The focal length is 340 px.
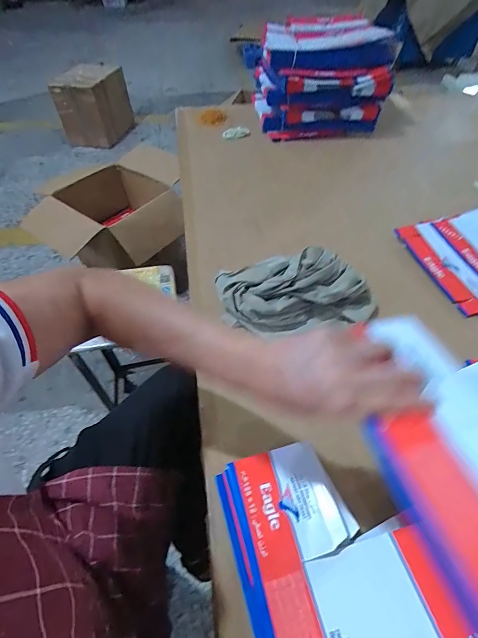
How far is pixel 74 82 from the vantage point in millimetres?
1870

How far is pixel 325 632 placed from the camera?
12.78 inches

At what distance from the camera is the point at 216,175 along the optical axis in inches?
42.56

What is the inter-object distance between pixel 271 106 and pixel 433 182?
22.47 inches

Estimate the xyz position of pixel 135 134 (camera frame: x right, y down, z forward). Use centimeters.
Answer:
(-76.6, -136.3, 252.4)

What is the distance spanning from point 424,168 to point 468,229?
1.520 feet

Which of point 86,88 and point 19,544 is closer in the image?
point 19,544

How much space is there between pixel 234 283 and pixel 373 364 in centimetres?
34.6

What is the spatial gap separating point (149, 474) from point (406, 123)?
1.23m

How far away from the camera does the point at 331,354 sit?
0.27 meters

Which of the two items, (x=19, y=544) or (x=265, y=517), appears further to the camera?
(x=265, y=517)

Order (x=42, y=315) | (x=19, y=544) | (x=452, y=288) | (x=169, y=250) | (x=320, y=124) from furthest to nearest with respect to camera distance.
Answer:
(x=169, y=250)
(x=320, y=124)
(x=452, y=288)
(x=42, y=315)
(x=19, y=544)

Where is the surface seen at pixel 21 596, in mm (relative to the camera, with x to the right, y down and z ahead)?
(-117, 149, 184)

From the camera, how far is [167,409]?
0.54 m

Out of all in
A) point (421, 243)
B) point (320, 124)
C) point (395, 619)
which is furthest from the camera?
point (320, 124)

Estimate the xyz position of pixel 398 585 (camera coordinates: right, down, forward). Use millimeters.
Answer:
(157, 262, 336)

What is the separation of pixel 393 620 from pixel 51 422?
3.925ft

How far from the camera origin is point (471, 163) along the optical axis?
109.3cm

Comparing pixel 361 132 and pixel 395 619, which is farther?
pixel 361 132

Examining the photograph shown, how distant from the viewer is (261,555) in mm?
360

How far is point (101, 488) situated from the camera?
1.460ft

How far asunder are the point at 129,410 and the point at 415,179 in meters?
1.10

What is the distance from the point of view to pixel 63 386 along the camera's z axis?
1244 mm
